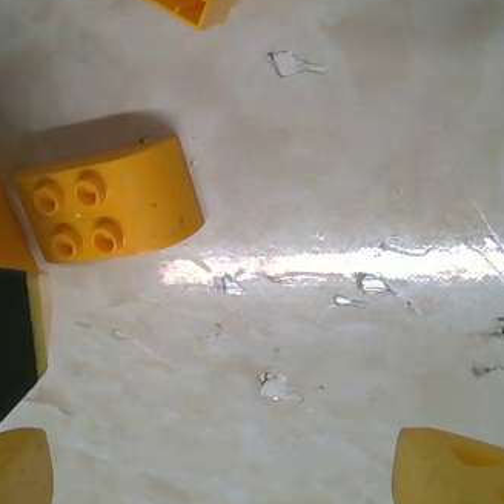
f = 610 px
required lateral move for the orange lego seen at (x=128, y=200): left
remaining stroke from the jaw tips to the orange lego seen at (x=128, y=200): 103 mm
